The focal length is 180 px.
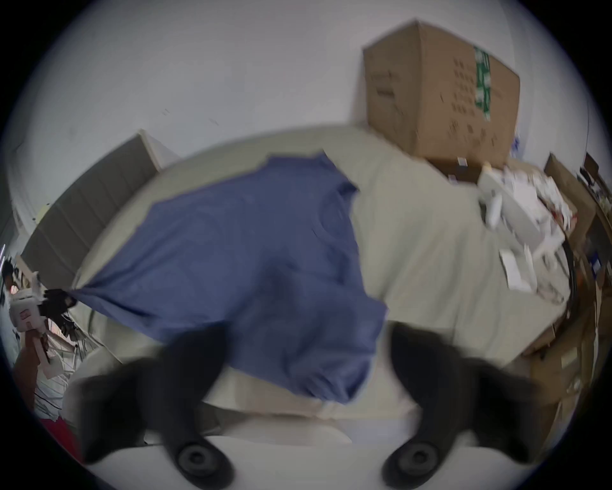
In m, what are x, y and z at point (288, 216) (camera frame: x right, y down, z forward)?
(-0.032, -0.053, 0.330)

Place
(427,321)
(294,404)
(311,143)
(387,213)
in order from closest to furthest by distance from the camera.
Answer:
(294,404)
(427,321)
(387,213)
(311,143)

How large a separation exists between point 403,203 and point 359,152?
29.2 centimetres

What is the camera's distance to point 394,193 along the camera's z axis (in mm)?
358

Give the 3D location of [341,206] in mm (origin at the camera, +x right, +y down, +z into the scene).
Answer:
(67, -72, 329)

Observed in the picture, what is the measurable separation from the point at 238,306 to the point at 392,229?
27.6 centimetres

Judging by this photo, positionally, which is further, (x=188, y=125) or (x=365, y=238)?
(x=188, y=125)

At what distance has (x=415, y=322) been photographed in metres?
0.182

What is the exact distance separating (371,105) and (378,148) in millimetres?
462

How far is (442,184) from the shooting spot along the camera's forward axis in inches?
14.57

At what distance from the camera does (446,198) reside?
328 mm

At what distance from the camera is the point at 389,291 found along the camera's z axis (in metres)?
0.218

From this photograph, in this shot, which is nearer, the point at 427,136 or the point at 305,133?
the point at 427,136

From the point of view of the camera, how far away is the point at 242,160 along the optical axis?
62.7 centimetres

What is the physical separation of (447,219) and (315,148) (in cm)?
49.7

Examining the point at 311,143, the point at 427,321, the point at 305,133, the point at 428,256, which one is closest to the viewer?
the point at 427,321

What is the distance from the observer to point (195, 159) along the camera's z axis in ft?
2.863

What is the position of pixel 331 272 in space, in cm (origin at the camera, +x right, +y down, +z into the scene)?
(3.6, 3.8, 24.7)

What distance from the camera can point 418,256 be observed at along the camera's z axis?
245 mm

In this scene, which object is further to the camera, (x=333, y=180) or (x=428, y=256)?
(x=333, y=180)

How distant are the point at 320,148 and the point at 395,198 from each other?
14.74 inches

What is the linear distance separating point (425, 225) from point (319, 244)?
202 mm

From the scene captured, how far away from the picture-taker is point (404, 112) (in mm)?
463
